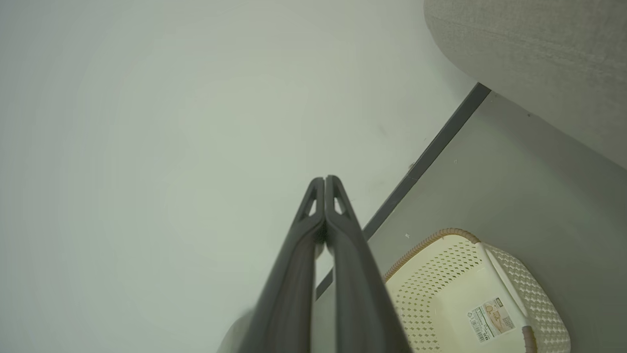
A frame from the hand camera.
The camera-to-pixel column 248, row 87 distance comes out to 53.2 cm.
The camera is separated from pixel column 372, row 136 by 64.5 cm.
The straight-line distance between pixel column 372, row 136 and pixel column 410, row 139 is 11.0 cm.
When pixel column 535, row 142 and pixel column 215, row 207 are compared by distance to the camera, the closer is pixel column 535, row 142.
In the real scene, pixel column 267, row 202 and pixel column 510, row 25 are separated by 68.1 cm, point to point.
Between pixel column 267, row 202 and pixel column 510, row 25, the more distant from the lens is pixel column 267, row 202.
